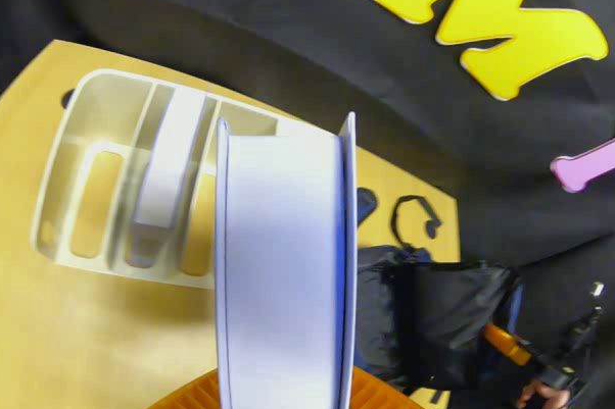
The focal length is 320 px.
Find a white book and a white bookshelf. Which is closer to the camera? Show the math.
White book: pixel (285, 309), depth ≈ 9.6 cm
White bookshelf: pixel (127, 186), depth ≈ 41.0 cm
Comparison: 9.6 < 41.0
Closer: white book
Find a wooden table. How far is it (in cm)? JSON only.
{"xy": [43, 349], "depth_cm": 30.7}
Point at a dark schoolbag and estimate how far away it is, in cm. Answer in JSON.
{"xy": [442, 319], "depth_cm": 48.9}
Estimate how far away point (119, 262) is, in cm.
39.1
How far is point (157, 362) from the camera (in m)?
0.383
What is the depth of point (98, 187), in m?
0.394
